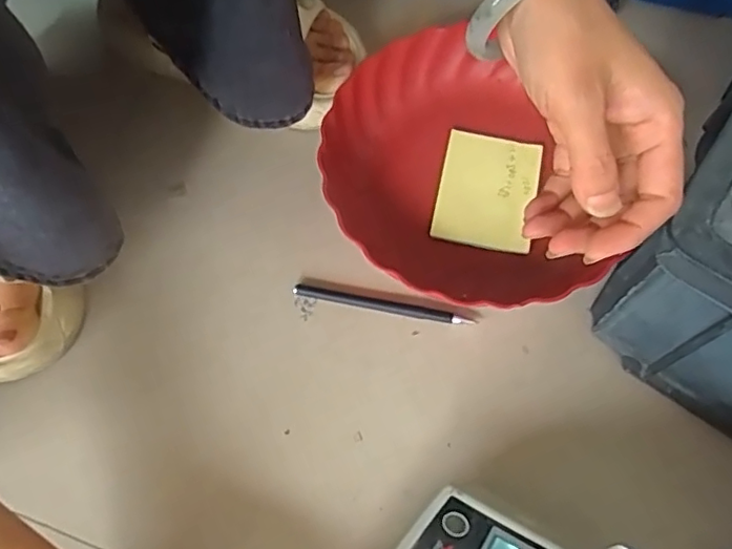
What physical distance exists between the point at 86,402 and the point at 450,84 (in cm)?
39.3

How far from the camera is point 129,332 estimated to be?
1.498ft

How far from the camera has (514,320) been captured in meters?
0.455

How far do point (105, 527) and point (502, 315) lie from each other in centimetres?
31.0

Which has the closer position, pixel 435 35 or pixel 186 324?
pixel 186 324

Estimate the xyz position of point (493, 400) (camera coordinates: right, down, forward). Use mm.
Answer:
(91, 90, 437)

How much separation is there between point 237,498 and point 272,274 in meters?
0.163

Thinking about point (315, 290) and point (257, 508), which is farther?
point (315, 290)

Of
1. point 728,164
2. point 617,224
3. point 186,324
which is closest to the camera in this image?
point 617,224

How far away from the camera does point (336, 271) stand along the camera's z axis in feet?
1.539

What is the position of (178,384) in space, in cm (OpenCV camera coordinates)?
(-13.5, 7.9, 44.0)

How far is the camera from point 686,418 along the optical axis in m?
0.418

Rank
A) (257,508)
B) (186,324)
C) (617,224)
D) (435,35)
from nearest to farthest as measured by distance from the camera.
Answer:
(617,224)
(257,508)
(186,324)
(435,35)

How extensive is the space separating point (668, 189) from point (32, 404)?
1.400 feet

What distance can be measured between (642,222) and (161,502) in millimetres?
344

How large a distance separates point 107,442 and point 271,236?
19.0cm

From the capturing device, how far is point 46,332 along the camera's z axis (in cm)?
43.4

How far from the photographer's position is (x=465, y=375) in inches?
17.50

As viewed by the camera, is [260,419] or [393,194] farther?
[393,194]

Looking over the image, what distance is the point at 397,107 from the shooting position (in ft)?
1.750

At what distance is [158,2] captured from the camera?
1.471 ft

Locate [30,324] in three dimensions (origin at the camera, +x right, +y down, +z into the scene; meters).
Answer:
(-0.233, 0.035, 0.428)

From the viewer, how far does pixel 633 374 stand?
0.436m
